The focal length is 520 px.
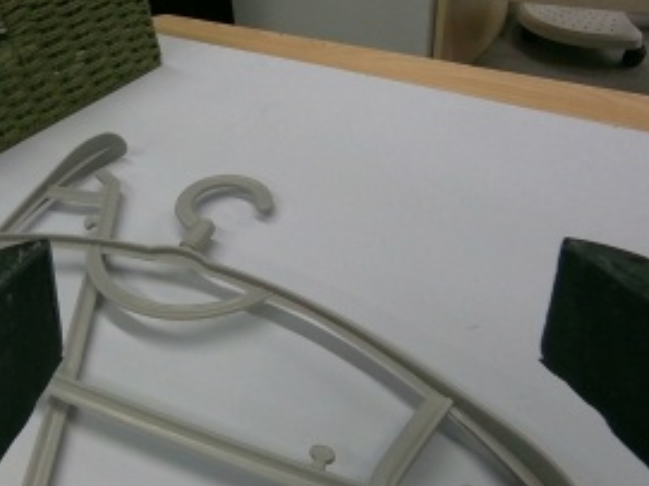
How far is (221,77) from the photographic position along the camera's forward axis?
50.3cm

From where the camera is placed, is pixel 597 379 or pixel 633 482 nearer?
pixel 597 379

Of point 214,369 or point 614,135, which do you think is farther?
point 614,135

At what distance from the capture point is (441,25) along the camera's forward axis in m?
1.491

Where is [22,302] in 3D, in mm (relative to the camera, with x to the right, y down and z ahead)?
(-45, 9, 73)

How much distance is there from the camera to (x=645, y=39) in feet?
6.025

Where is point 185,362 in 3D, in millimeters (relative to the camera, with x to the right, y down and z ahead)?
(-71, 61, 260)

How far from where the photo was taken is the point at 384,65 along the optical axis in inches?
21.08

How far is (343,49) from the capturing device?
575 millimetres

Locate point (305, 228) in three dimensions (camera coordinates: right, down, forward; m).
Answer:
(-0.013, -0.009, 0.332)

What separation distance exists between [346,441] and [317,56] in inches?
17.36

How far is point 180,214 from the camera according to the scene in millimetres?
333

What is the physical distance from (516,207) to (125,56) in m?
0.388

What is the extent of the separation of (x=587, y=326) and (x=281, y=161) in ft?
1.048

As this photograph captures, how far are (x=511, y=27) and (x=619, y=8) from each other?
0.732 metres

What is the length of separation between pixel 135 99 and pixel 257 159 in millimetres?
176

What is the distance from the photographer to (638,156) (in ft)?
1.212

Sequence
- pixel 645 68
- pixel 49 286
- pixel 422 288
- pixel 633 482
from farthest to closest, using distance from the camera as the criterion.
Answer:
pixel 645 68
pixel 422 288
pixel 633 482
pixel 49 286

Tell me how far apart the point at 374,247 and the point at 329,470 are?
13.6 cm

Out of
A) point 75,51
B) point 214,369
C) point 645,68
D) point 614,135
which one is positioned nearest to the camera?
point 214,369

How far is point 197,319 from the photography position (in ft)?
0.916

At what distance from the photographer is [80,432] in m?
0.233

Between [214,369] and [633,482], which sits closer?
[633,482]
